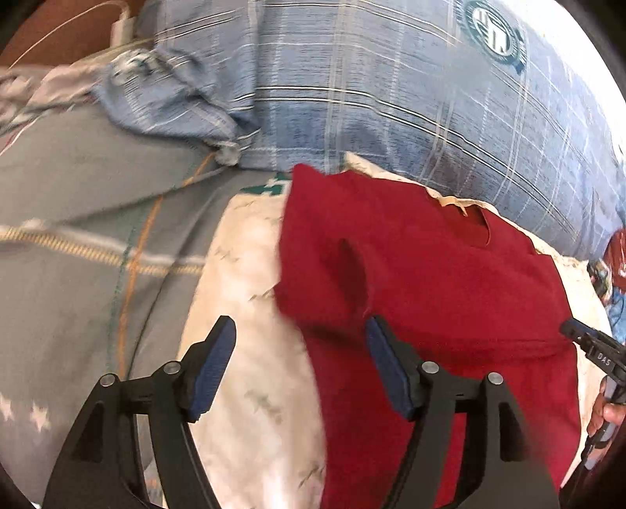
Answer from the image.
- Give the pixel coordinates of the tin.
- No tin in this image
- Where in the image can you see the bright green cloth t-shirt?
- Not in this picture
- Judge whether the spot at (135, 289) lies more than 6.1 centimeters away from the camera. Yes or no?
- Yes
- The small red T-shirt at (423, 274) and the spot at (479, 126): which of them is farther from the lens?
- The spot at (479, 126)
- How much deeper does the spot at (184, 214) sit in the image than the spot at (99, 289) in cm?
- 8.7 centimeters
